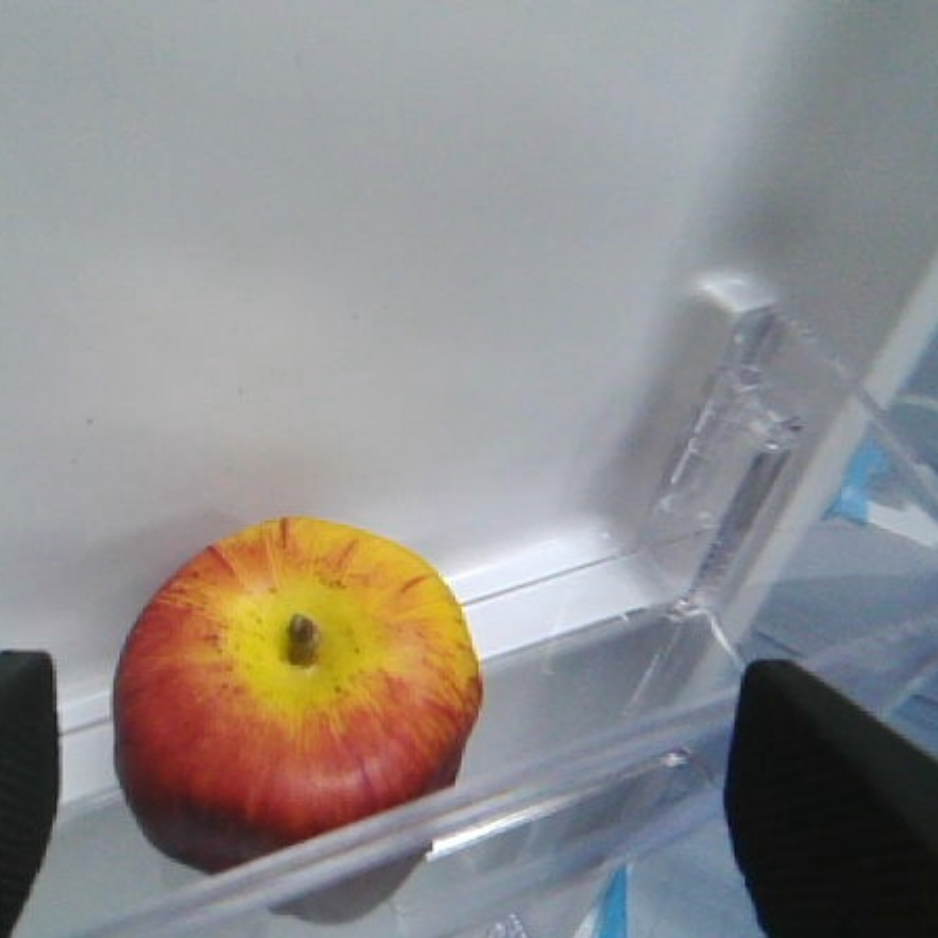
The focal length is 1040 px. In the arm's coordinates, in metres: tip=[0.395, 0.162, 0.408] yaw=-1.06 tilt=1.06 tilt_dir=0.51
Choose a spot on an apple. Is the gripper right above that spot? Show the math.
Apple: pixel (294, 697)
Spot straight below the gripper: (394, 870)
Error right in the picture ≈ -0.017 m
Error up in the picture ≈ 0.027 m
Picture right, in the arm's axes = (cos(yaw), sin(yaw)) = (cos(-1.06), sin(-1.06)) = (0.489, -0.872)
Picture up, in the arm's axes = (-sin(yaw), cos(yaw)) = (0.872, 0.489)
Move = error right · picture right + error up · picture up = -0.017 · (0.489, -0.872) + 0.027 · (0.872, 0.489) = (0.015, 0.028) m
Goal = tip + move = (0.395, 0.162) + (0.015, 0.028) = (0.410, 0.190) m
Length of the move = √(0.015² + 0.028²) = 0.032 m
Lined up (within 0.02 m)? 0.032 ≥ 0.02, so no
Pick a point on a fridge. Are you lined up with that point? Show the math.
Fridge: pixel (664, 313)
Spot straight below the gripper: (394, 870)
Error right in the picture ≈ 0.058 m
Error up in the picture ≈ 0.119 m
Picture right, in the arm's axes = (cos(yaw), sin(yaw)) = (cos(-1.06), sin(-1.06)) = (0.489, -0.872)
Picture up, in the arm's axes = (-sin(yaw), cos(yaw)) = (0.872, 0.489)
Move = error right · picture right + error up · picture up = 0.058 · (0.489, -0.872) + 0.119 · (0.872, 0.489) = (0.132, 0.008) m
Goal = tip + move = (0.395, 0.162) + (0.132, 0.008) = (0.527, 0.170) m
Length of the move = √(0.132² + 0.008²) = 0.132 m
Lined up (within 0.02 m)? 0.132 ≥ 0.02, so no
